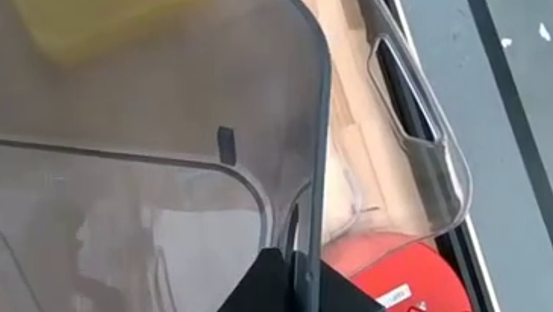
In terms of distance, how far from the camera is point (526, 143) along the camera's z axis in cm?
162.3

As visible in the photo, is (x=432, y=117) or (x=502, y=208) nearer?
(x=432, y=117)

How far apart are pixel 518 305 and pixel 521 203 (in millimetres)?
310

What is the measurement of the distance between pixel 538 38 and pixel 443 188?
1.577 metres

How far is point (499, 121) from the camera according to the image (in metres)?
1.605

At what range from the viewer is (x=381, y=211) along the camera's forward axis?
1.330ft

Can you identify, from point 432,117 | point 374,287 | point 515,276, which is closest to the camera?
point 374,287

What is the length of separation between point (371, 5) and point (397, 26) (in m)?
0.029

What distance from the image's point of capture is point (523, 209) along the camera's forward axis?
1.566m

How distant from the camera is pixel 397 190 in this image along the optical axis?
0.415m

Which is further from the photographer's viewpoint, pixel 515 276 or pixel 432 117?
pixel 515 276

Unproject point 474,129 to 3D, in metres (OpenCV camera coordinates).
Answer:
(0.611, -0.080, 1.566)

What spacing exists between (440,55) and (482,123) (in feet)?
0.822

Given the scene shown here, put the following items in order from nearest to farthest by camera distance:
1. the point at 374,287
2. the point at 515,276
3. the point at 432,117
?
the point at 374,287, the point at 432,117, the point at 515,276

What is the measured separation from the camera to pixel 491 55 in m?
1.655

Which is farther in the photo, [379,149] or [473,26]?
[473,26]

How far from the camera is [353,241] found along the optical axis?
0.375m

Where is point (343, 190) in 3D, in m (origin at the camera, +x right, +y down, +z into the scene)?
(0.053, 0.028, 0.398)

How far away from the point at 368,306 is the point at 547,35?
1960mm

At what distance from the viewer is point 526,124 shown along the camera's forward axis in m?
1.641

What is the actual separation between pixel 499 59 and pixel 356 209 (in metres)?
1.468

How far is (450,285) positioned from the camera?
380 millimetres

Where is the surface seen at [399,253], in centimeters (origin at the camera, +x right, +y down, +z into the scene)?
(9.2, 7.4, 37.4)
